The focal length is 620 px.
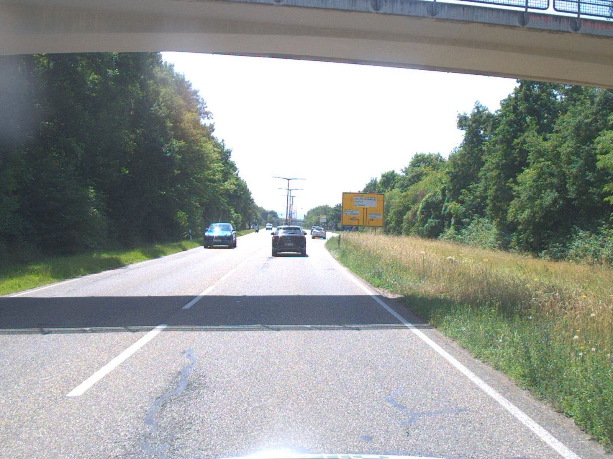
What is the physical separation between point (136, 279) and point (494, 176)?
1533 inches

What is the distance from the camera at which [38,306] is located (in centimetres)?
1128

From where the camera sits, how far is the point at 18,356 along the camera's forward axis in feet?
23.2

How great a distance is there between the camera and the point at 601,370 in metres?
4.82

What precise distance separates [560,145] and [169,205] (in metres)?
29.4

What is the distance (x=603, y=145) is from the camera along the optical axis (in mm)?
31229

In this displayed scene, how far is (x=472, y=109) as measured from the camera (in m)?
69.6

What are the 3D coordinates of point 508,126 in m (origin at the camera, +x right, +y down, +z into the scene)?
(16.01, -7.81, 49.05)

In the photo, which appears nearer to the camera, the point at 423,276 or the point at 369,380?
the point at 369,380

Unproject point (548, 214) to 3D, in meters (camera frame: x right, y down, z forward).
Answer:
(15.97, -0.97, 40.75)

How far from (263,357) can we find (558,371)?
3217 mm

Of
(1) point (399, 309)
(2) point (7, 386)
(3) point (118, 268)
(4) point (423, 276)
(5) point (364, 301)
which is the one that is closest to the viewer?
(2) point (7, 386)

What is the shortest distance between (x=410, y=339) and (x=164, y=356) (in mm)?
3345

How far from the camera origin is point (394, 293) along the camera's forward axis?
14.9 meters

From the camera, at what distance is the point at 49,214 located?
27.7 metres

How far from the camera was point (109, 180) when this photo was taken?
33.8m

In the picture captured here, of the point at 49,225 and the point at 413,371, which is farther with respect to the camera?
the point at 49,225

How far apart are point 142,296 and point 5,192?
1546cm

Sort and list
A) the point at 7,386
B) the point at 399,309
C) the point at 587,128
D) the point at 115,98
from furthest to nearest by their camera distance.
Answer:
the point at 587,128
the point at 115,98
the point at 399,309
the point at 7,386

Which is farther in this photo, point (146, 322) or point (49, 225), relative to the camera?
point (49, 225)

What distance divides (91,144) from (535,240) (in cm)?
2820

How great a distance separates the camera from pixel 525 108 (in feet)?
158

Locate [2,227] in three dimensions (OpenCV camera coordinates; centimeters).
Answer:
(-1082, -9, 2203)
